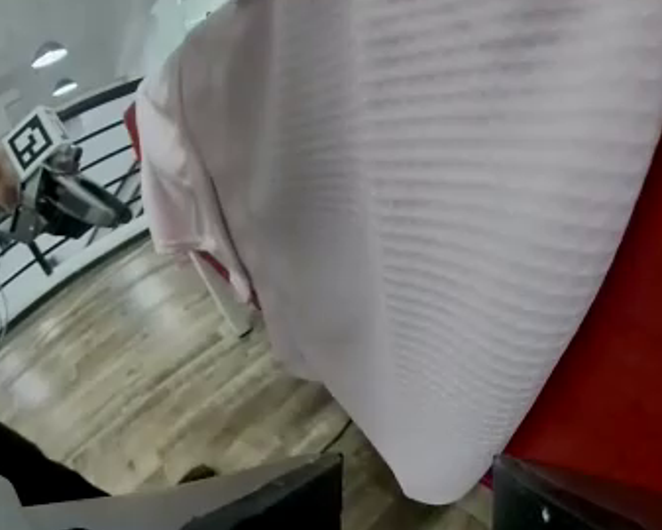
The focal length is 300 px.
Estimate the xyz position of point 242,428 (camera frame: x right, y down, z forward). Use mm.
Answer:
(-261, 435, 749)

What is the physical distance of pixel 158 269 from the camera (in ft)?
5.327

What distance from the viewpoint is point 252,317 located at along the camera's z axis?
1.112 m

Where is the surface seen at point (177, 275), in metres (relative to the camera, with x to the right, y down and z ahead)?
(-0.793, 0.039, 1.530)

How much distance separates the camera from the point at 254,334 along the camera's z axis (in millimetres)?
1067

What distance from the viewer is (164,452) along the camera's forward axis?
716mm

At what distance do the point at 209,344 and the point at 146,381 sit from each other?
25.7 cm

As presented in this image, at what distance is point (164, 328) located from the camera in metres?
1.182

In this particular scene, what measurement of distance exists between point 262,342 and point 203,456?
42.1 centimetres

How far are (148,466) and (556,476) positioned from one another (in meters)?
0.989

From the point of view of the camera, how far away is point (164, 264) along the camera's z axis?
1666 millimetres

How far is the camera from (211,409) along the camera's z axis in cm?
82.0

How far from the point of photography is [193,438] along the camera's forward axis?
0.744m

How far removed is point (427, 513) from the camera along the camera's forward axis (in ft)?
1.570

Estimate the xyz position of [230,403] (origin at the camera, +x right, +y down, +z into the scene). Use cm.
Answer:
(-31.1, 39.5, 82.7)

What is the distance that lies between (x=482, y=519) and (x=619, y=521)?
0.687 metres
